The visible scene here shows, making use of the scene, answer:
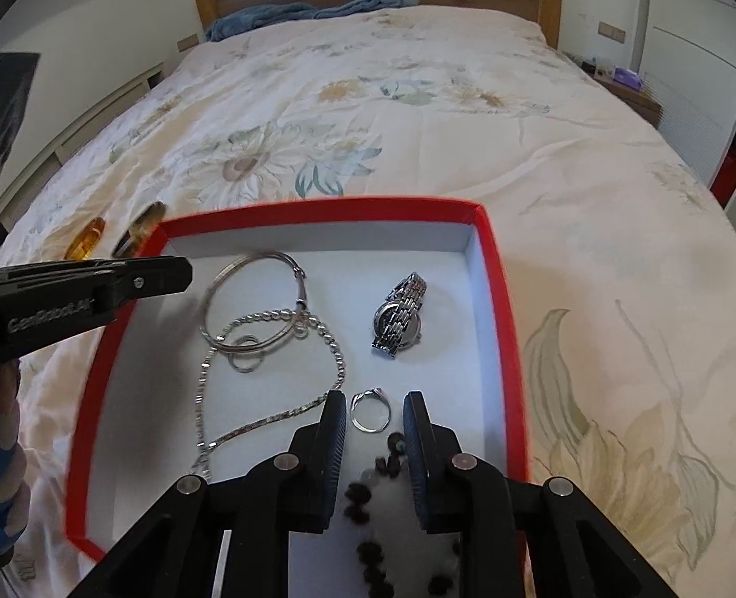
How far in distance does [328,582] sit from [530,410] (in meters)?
0.122

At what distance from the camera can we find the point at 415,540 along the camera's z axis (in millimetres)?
104

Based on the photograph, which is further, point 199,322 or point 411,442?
point 199,322

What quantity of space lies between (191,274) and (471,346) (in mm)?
154

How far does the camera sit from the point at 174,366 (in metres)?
0.162

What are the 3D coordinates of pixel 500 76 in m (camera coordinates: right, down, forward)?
(0.219, -0.379, 0.411)

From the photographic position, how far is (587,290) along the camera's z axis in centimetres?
15.6

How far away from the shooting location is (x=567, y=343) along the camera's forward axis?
144 millimetres

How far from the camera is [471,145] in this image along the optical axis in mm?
247

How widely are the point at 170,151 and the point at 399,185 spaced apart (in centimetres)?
35.5

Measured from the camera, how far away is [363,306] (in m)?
0.172

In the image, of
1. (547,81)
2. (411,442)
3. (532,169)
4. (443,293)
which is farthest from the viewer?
(547,81)

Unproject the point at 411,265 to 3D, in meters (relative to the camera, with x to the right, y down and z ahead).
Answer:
(0.025, -0.019, 0.183)

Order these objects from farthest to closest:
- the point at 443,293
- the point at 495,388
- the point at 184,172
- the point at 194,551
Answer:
1. the point at 184,172
2. the point at 443,293
3. the point at 495,388
4. the point at 194,551

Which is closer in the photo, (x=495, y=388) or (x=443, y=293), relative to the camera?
(x=495, y=388)

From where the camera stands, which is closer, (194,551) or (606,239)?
(194,551)

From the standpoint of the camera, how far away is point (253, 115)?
36.7 cm

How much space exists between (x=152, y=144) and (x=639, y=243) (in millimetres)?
583

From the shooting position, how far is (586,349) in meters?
0.139

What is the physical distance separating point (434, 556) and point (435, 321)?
114 mm

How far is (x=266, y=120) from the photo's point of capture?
34.5cm

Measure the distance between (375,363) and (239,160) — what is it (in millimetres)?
251

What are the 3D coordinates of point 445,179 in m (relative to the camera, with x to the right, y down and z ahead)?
(0.056, -0.089, 0.222)
